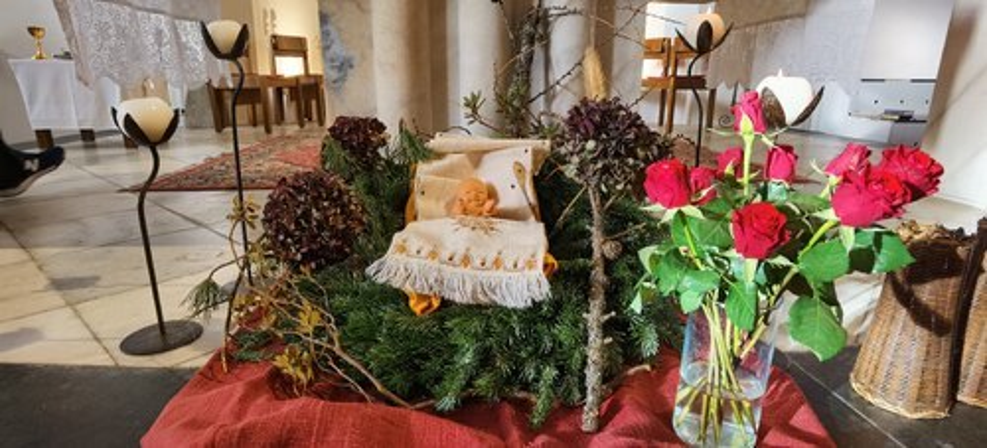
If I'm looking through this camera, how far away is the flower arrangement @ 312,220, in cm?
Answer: Looks like 124.8 cm.
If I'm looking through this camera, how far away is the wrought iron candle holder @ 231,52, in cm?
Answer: Looks like 164.0 cm.
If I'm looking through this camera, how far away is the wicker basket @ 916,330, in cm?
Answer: Looks like 123.0 cm.
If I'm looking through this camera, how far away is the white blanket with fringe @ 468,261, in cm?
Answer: Looks like 121.7 cm.
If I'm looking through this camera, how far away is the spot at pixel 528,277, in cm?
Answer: Looks like 117.5 cm.
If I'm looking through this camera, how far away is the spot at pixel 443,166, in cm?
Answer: Looks like 143.2 cm.
